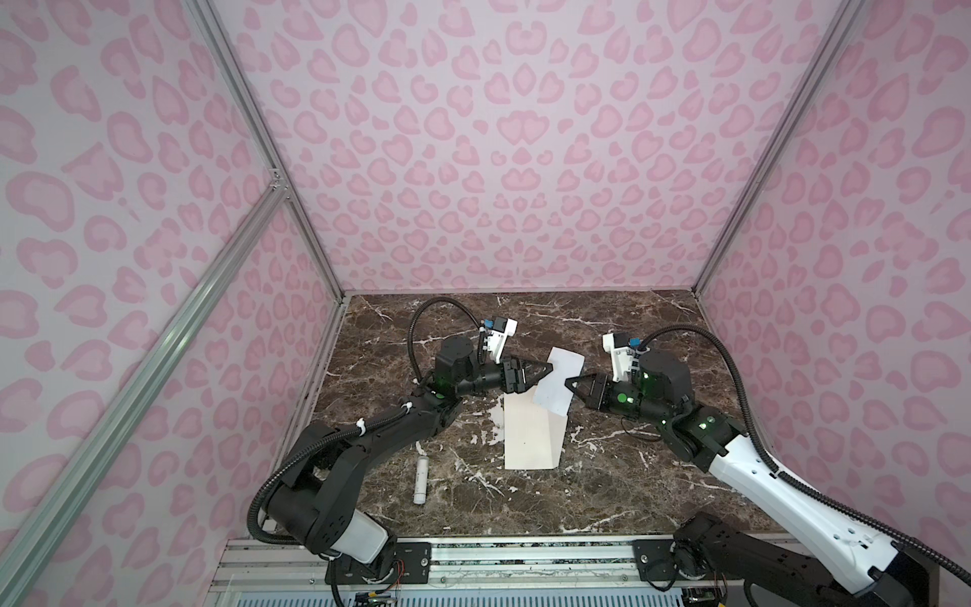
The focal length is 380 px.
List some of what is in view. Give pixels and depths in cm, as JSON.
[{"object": "white glue stick", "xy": [423, 468], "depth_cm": 85.6}]
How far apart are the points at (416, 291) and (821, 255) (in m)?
1.07
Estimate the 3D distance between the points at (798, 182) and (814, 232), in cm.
13.0
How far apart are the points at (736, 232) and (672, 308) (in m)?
0.27
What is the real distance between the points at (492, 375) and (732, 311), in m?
0.82
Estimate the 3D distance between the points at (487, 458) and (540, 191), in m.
0.70
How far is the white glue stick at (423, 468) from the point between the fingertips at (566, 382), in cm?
38.9
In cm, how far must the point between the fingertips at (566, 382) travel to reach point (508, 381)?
11.8
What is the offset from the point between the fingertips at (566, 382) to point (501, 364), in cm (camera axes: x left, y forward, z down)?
12.6, -2.4, -3.6
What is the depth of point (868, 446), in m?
0.71
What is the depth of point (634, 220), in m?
1.08
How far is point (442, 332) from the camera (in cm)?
113.1
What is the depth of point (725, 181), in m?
0.99
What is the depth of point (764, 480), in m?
0.47
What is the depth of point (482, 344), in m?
0.71
